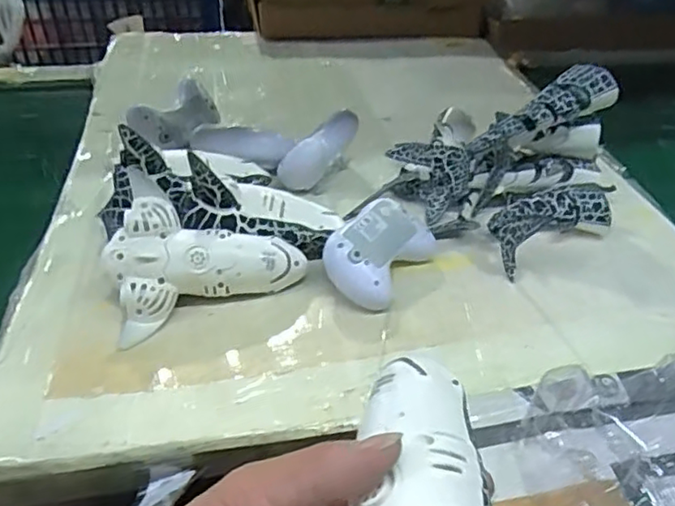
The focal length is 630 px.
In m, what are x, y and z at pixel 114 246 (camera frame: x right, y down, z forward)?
(-0.173, -0.005, 0.504)

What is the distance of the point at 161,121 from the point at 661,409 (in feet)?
1.909

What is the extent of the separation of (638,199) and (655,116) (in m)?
0.298

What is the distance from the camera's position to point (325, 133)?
68.5 centimetres

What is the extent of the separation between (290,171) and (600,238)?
0.318 meters

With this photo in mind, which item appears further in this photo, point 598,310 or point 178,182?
point 178,182

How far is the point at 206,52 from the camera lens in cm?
103.5

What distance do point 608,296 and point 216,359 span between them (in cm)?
33.6

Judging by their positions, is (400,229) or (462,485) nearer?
(462,485)

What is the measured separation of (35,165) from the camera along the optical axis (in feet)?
2.475

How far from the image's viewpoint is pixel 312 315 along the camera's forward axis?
0.525 metres

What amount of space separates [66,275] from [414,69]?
56.0 centimetres

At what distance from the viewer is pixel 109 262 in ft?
1.656

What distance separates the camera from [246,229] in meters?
0.555

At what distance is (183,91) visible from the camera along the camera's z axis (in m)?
0.757

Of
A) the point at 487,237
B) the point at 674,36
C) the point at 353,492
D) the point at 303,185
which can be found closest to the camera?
the point at 353,492

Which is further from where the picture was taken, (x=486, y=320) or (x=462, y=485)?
(x=486, y=320)

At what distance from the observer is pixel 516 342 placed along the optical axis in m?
0.494

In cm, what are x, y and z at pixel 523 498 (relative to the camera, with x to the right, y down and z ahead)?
(11.8, 15.6, 39.4)

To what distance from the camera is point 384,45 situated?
1.050 meters

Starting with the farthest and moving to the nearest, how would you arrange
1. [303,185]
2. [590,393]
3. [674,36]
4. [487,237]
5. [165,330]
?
1. [674,36]
2. [303,185]
3. [487,237]
4. [165,330]
5. [590,393]

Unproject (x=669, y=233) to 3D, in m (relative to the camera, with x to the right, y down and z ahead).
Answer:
(0.326, -0.019, 0.600)

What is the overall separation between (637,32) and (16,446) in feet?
3.775
